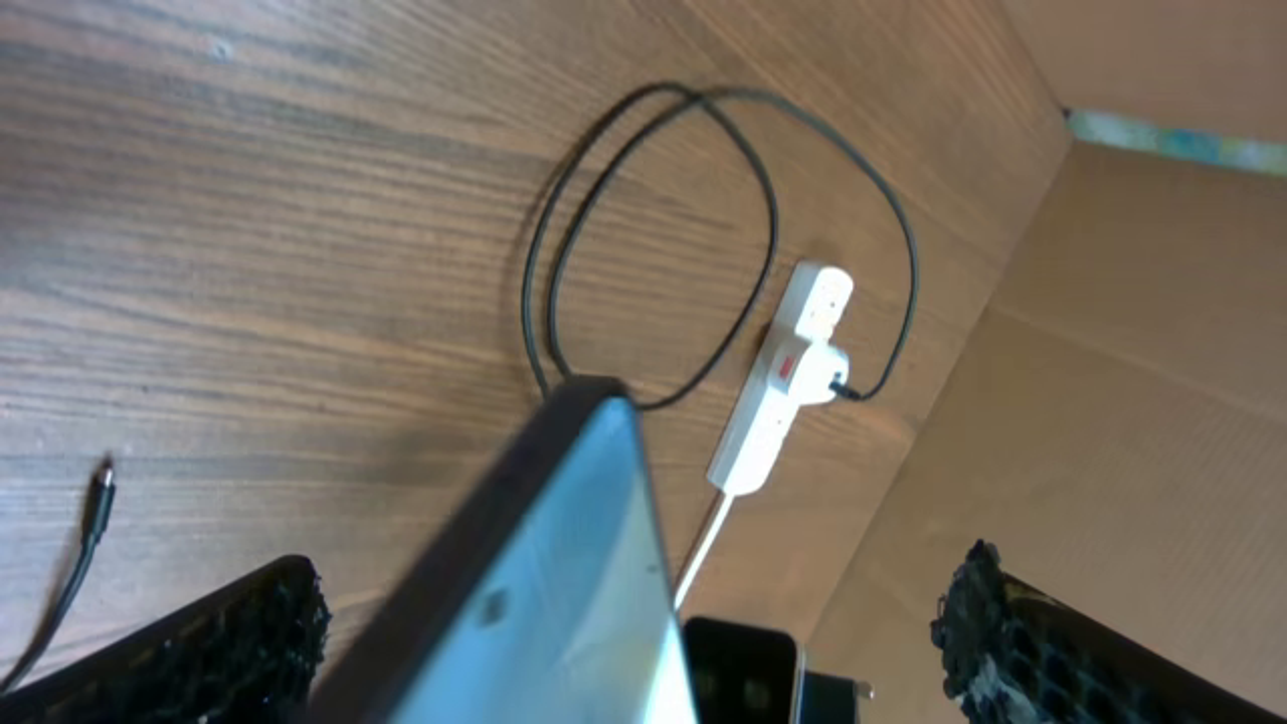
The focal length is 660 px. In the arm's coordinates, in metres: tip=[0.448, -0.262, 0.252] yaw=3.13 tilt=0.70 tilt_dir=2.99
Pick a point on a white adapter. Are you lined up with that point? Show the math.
White adapter: at (797, 369)
Spot straight below the gripper: (237, 187)
Error right in the picture ~ 0.321 m
Error up in the picture ~ -0.183 m
Picture right, in the arm's axes = (cos(yaw), sin(yaw)) = (cos(3.13), sin(3.13)) = (-1.000, 0.012)
Picture up, in the arm's axes = (-sin(yaw), cos(yaw)) = (-0.012, -1.000)
Move = error right * picture right + error up * picture up = 0.321 * (-1.000, 0.012) + (-0.183) * (-0.012, -1.000) = (-0.319, 0.187) m
New position = tip + move = (0.448, -0.262) + (-0.319, 0.187) = (0.129, -0.075) m
Length of the move = sqrt((-0.319)**2 + 0.187**2) = 0.370 m
Lined up (within 0.02 m)? 0.370 >= 0.02, so no
